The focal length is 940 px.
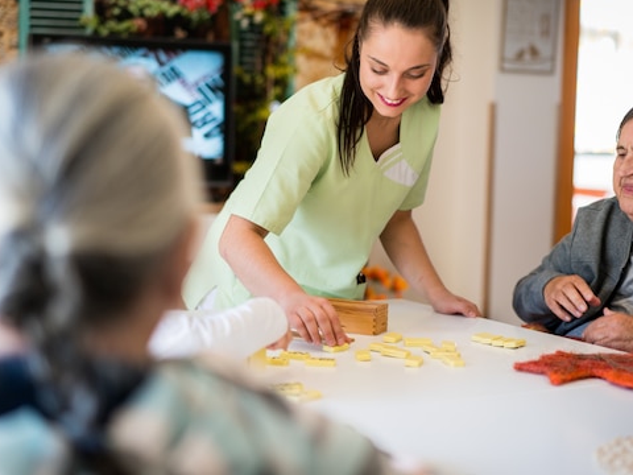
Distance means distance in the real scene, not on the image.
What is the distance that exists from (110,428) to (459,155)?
5.12 m

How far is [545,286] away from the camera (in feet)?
7.44

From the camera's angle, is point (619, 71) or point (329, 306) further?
point (619, 71)

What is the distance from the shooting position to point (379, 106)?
2053mm

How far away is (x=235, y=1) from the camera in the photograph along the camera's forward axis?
5.17 meters

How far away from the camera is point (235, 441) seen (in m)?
0.71

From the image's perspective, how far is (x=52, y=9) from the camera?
4877 millimetres

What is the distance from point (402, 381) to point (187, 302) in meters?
0.90

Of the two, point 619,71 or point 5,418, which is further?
point 619,71

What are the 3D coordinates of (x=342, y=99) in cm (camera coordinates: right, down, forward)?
(6, -31, 209)

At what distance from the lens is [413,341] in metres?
1.85

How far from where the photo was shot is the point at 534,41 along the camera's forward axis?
561cm

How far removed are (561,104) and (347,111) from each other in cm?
396

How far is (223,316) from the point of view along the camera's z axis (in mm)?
1493

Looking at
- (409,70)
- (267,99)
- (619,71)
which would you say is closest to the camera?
(409,70)

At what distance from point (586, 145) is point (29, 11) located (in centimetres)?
504

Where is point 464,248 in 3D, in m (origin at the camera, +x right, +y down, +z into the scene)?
(0.89, 0.07, 5.65)

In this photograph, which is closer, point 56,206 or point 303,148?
point 56,206

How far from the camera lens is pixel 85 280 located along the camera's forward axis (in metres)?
0.67

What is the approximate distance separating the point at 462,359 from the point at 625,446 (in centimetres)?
53

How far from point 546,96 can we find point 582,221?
3488 mm

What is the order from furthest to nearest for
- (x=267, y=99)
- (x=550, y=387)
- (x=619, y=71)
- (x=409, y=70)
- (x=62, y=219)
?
(x=619, y=71) > (x=267, y=99) > (x=409, y=70) > (x=550, y=387) > (x=62, y=219)

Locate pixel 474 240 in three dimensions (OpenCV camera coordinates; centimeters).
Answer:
(94, 2, 561)
